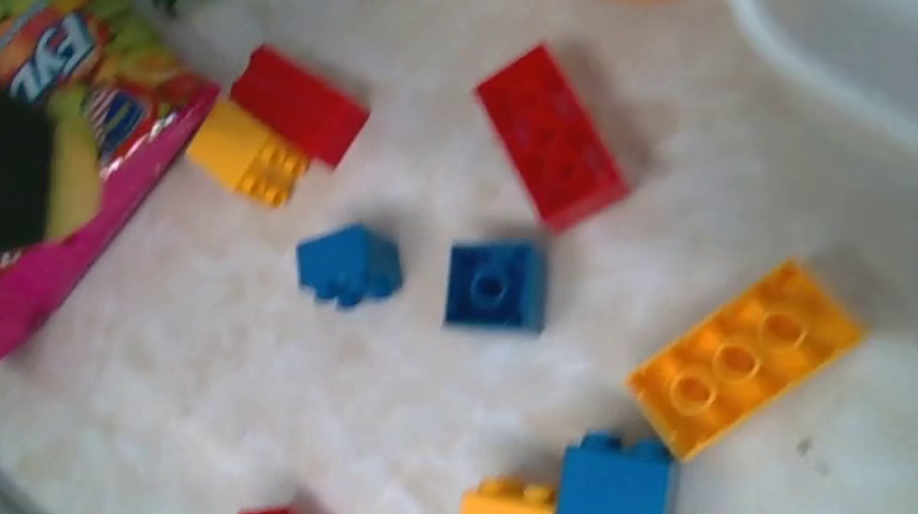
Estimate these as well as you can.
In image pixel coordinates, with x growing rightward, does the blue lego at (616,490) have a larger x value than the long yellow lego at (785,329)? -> no
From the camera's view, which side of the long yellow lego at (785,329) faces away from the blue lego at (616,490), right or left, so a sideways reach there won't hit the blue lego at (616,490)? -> right
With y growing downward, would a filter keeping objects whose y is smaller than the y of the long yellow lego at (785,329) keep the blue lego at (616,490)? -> no
